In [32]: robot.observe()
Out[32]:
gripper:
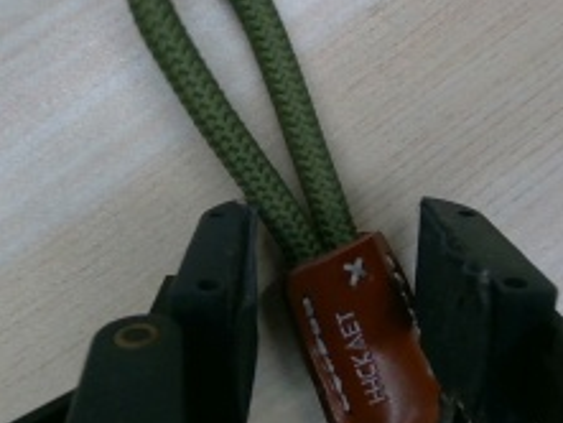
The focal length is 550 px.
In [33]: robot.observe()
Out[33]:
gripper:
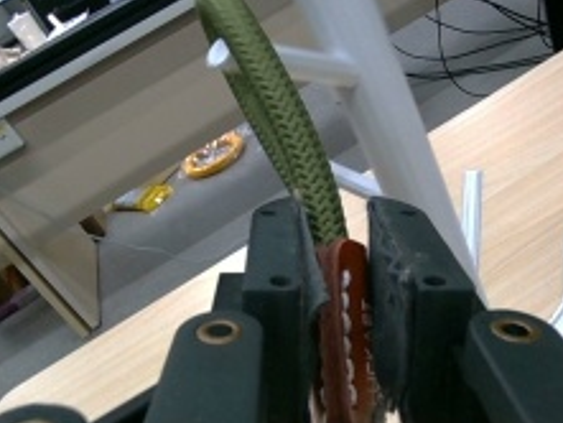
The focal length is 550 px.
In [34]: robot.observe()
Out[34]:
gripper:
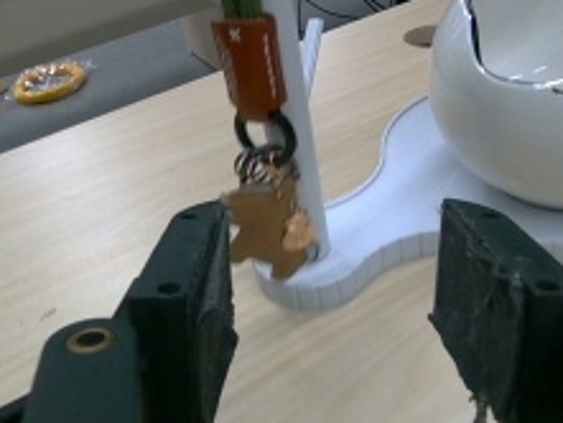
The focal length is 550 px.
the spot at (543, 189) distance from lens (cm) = 24
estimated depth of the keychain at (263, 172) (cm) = 22
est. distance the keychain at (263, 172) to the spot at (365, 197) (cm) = 10
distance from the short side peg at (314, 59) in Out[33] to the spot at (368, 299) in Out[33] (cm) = 7
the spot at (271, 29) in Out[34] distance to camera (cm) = 18
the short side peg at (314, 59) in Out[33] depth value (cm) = 14
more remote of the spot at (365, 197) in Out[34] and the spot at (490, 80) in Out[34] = spot at (365, 197) in Out[34]
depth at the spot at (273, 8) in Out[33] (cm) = 145
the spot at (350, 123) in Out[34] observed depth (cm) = 39
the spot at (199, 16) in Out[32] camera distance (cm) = 11
